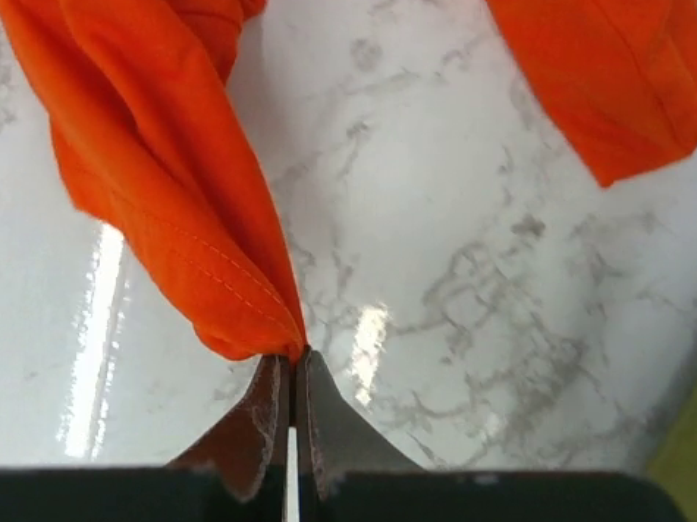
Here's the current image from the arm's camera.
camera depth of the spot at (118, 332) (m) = 0.225
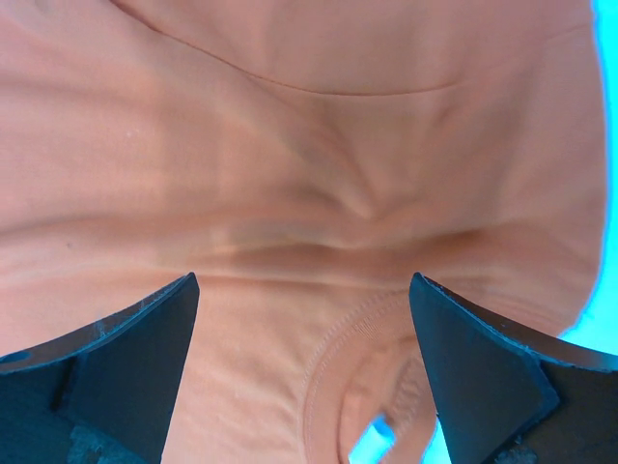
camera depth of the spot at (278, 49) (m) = 0.154
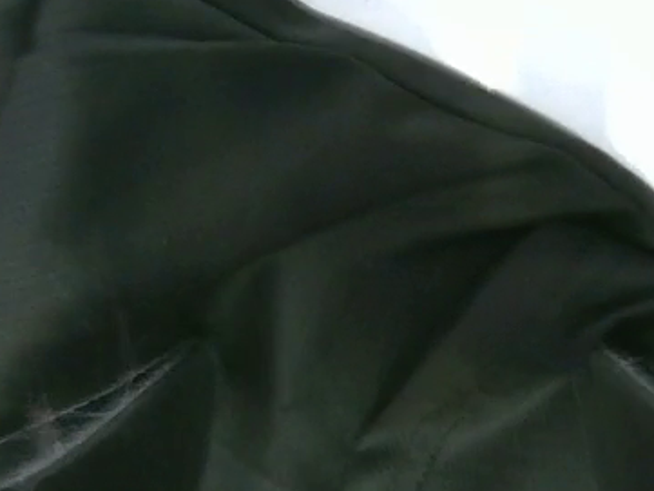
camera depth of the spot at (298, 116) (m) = 0.132
